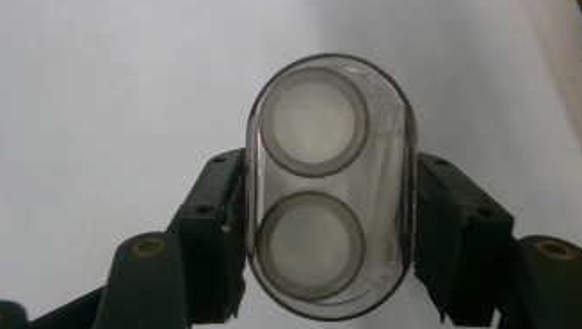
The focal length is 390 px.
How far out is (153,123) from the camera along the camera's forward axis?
19.1cm

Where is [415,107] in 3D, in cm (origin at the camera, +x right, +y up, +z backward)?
(6.1, 2.8, -19.1)

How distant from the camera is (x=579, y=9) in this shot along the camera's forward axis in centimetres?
19.4

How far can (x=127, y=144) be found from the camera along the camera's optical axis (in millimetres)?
190

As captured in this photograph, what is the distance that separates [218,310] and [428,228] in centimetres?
4.5

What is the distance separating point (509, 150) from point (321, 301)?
153mm

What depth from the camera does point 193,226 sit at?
0.070m

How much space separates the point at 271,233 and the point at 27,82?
7.11 inches

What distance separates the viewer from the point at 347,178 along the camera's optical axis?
0.257 feet

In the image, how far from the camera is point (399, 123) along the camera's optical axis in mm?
81

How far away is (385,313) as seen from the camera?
7.26 inches

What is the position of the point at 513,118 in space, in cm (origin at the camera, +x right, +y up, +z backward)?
(11.0, 2.3, -19.0)

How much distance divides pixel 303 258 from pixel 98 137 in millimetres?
153

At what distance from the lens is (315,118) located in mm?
78

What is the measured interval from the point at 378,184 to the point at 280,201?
20mm

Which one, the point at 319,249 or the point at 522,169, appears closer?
the point at 319,249

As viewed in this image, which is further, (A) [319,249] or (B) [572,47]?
(B) [572,47]

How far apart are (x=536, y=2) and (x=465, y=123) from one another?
0.073 meters

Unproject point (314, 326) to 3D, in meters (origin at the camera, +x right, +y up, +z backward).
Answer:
(0.011, -0.077, -0.184)

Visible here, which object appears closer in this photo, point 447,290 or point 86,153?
point 447,290

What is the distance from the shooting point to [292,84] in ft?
0.260
